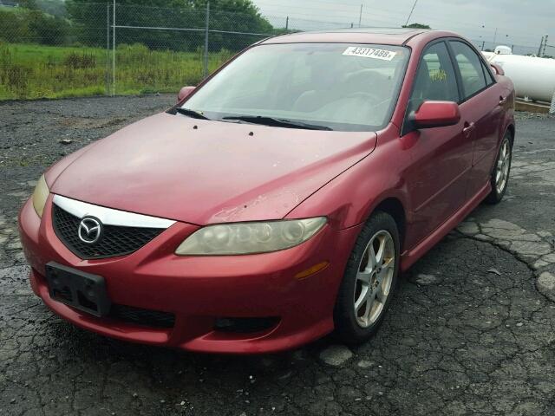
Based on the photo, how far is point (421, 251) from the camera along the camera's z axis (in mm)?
3322

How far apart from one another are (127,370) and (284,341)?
76 cm

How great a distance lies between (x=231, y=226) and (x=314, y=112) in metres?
1.24

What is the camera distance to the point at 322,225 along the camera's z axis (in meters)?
2.32

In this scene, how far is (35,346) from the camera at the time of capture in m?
2.71

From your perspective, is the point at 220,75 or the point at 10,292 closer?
the point at 10,292

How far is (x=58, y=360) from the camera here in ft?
8.52

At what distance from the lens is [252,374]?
2.52m

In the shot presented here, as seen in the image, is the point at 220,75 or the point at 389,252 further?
the point at 220,75

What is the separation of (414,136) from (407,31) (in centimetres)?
113

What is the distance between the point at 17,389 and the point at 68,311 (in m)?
0.38

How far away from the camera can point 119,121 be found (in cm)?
927

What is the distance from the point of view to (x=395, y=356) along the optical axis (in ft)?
8.81

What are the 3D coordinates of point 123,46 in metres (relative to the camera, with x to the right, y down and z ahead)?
(-3.84, -4.04, 13.86)

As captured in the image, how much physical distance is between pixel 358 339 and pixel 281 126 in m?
1.22

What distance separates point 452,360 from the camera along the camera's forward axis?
2.64 metres

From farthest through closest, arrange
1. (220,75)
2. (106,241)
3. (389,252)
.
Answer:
1. (220,75)
2. (389,252)
3. (106,241)

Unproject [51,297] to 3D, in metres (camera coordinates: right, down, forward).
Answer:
(-1.02, 0.40, 2.49)

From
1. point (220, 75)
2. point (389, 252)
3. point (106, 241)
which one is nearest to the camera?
point (106, 241)

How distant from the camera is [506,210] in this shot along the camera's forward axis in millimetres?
4898

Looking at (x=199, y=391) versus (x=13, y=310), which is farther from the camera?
(x=13, y=310)

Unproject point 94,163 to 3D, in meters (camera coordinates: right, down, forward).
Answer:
(-0.93, -0.23, 2.82)

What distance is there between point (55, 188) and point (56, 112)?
8.10 m
